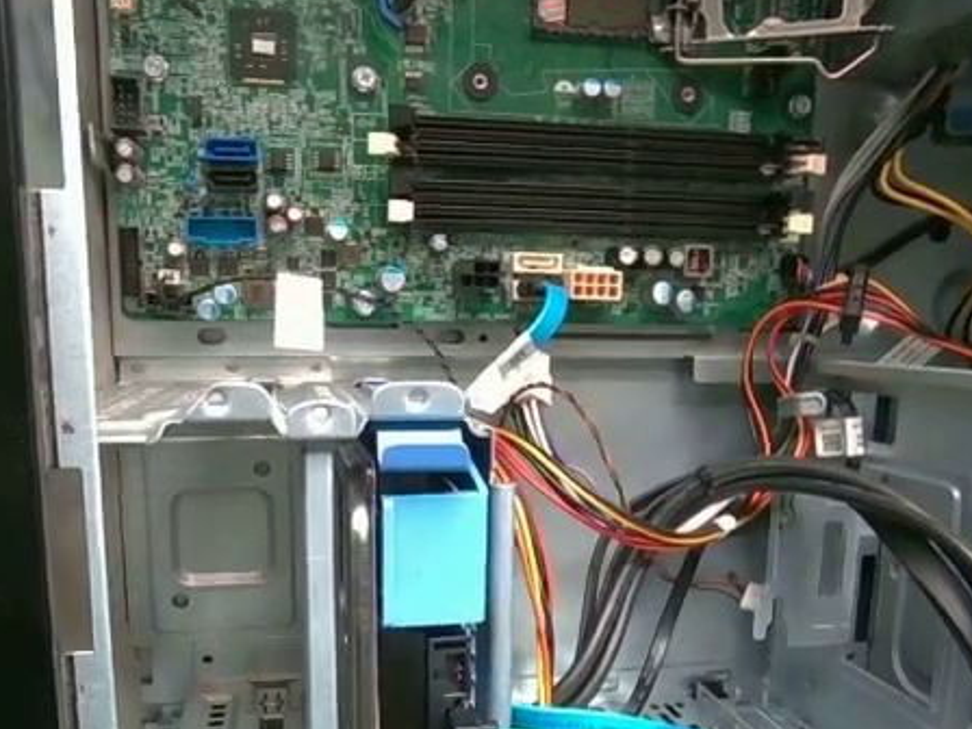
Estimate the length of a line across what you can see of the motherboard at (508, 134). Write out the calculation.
Physical span: about 24.6 cm
Endpoints: (107, 134), (810, 134)
Apparent span = 810 - 107 = 703 px
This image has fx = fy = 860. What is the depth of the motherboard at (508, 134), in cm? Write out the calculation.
Distance from the camera = focal length * physical span / apparent span = 860 * 24.6 / 703 = 30.1 cm
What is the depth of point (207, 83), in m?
0.274
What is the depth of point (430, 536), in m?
0.167
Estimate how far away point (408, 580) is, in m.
0.167
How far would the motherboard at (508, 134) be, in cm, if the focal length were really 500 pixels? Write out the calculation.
Distance from the camera = focal length * physical span / apparent span = 500 * 24.6 / 703 = 17.5 cm
